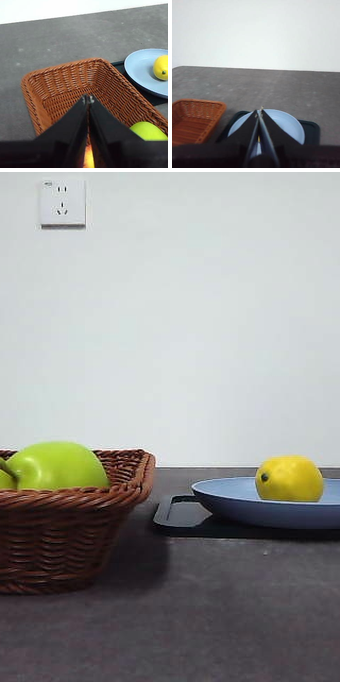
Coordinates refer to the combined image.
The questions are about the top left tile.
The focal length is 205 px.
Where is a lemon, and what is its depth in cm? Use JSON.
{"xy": [164, 67], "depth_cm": 48.2}
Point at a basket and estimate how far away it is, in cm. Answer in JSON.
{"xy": [61, 86], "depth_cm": 44.9}
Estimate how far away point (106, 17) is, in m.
0.833
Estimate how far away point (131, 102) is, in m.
0.388
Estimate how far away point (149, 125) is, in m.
0.306
